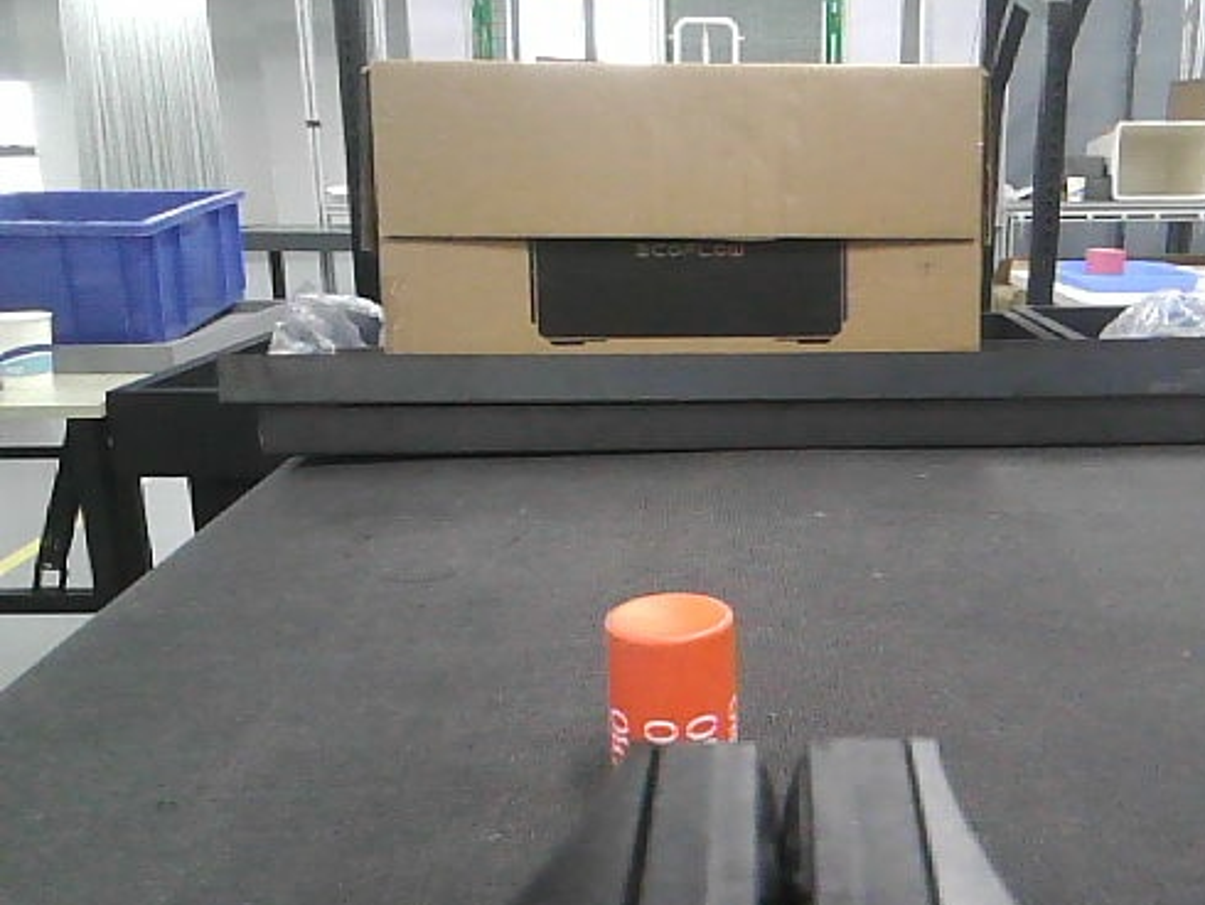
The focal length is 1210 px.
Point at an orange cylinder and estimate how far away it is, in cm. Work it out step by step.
Location: (672, 675)
Opposite edges: (607, 676), (740, 671)
Size in pixels = √((740 − 607)² + (676 − 671)²) = 133 px
Real size ≈ 4.6 cm
Distance = focal length × real size / size in pixels = 1210 × 4.6 / 133 = 41.8 cm
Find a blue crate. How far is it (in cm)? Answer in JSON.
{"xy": [114, 256], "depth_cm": 132.8}
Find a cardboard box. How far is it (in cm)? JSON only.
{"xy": [677, 212], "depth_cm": 88.5}
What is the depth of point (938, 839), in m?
0.092
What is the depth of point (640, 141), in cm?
87.5
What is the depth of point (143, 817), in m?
0.440
